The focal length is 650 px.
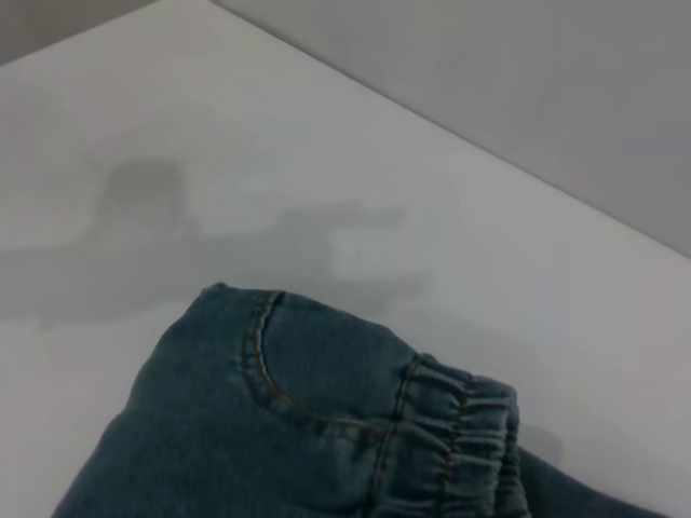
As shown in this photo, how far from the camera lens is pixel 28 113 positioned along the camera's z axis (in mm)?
523

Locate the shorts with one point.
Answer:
[324, 431]

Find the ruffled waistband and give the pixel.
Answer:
[460, 431]

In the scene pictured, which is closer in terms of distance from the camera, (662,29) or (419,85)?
(662,29)

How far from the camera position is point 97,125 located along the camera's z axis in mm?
502

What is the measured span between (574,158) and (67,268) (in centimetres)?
30.5

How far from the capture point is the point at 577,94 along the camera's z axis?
346mm

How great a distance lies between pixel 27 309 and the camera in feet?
1.239

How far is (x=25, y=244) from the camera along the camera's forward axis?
41.5 centimetres

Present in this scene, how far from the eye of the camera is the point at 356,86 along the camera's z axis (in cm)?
50.0

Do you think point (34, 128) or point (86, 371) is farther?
point (34, 128)

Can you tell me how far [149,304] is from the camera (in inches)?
14.60

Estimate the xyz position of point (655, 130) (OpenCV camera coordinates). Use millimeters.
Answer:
(147, -64, 321)

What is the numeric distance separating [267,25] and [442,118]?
207 millimetres

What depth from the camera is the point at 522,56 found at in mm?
361

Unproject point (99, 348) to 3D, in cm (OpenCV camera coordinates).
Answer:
(-13.5, 4.7, 35.2)

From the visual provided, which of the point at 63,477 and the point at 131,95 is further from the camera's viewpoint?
the point at 131,95

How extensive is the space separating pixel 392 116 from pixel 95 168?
0.700 feet

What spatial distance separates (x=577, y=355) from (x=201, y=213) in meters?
0.243
